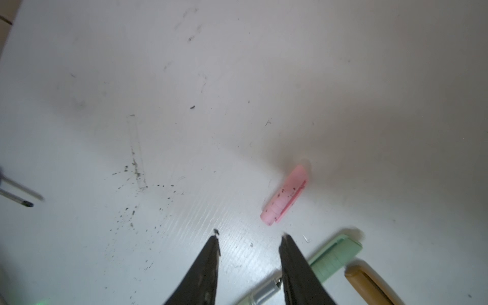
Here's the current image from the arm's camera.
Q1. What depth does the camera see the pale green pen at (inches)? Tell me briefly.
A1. Approximately 5.6 inches.

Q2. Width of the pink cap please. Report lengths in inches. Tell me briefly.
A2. Around 0.7 inches across.

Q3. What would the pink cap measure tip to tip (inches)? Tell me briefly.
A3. Around 2.3 inches long.

